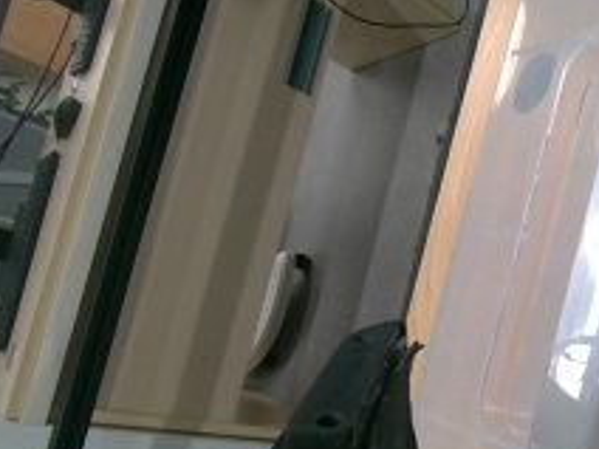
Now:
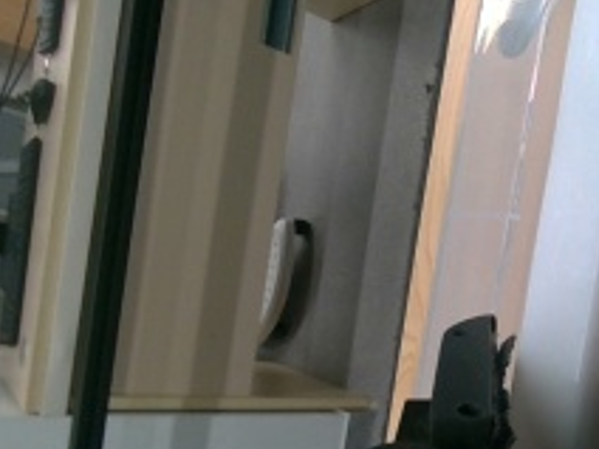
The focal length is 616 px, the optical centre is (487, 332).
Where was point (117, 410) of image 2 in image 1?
[98, 425]
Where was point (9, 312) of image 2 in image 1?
[2, 318]
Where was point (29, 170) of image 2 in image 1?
[43, 183]
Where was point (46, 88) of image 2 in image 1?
[72, 106]
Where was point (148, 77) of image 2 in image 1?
[173, 104]
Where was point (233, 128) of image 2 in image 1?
[247, 160]
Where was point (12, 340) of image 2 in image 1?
[1, 345]
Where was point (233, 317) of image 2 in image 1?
[225, 343]
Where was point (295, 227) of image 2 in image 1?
[295, 261]
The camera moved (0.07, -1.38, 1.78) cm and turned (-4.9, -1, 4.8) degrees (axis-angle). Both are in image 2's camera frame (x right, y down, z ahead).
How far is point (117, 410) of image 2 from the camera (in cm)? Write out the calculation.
Match in image 1: (98, 425)
Lens distortion: small
Without the rotation = (98, 425) rotated by (4.9, 1, -4.8) degrees = (124, 402)
Parallax in y = 402 - 410 = -8 px, too small to triangulate
Depth by eye ≈ 120.5 cm
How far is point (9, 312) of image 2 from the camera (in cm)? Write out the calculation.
Match in image 1: (2, 318)
Lens distortion: too large to triangulate
Depth by eye ≈ 129.0 cm
